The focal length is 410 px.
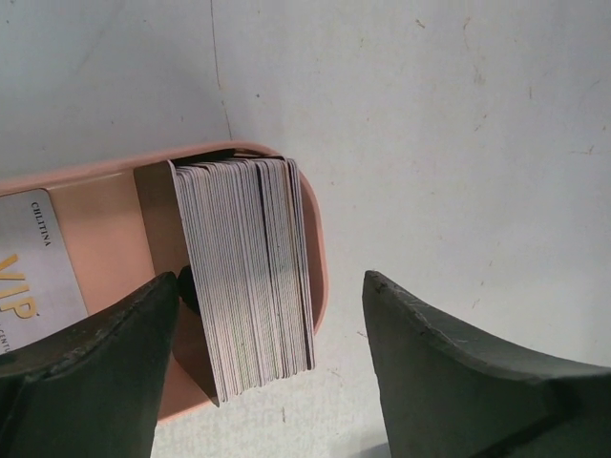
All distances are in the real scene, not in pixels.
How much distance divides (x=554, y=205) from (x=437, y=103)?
0.143m

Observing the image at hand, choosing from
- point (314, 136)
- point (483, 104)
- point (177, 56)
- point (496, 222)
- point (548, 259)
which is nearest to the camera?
point (177, 56)

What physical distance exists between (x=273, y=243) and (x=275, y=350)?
0.042 metres

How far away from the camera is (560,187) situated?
0.320m

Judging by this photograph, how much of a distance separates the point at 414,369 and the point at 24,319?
0.155m

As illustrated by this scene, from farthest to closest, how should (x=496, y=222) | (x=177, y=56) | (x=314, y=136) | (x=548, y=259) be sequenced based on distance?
(x=548, y=259), (x=496, y=222), (x=314, y=136), (x=177, y=56)

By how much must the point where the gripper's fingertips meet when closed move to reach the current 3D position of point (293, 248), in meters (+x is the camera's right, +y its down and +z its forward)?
(0.009, -0.011, 0.002)

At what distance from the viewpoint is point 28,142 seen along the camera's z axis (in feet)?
0.494

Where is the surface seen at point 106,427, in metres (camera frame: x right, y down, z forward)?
(-0.042, 0.042, 0.082)

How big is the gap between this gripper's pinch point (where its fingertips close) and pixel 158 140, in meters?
0.081

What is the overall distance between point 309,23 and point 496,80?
0.136 m

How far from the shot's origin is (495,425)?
63 mm

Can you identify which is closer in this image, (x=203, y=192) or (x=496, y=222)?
(x=203, y=192)

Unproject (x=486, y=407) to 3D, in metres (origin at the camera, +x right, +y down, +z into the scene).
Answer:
(0.028, 0.028, 0.065)

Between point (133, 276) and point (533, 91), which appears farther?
point (533, 91)

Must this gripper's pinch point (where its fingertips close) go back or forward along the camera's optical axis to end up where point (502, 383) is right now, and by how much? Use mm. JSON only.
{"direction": "back", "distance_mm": 88}

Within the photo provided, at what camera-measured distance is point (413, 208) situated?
25.3cm

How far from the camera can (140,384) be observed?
4.06 inches

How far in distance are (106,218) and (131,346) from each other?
9.1 cm

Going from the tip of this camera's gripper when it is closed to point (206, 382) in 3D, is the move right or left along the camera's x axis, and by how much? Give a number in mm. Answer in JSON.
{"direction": "left", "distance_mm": 24}

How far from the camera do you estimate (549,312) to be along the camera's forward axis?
0.346 metres

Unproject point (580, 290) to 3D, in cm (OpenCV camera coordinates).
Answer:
(23.1, 5.2, 36.2)

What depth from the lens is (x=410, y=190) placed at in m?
0.249

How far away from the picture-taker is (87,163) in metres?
0.162

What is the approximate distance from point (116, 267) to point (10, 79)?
0.275 feet

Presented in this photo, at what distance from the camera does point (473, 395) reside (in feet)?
0.226

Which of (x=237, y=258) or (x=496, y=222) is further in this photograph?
(x=496, y=222)
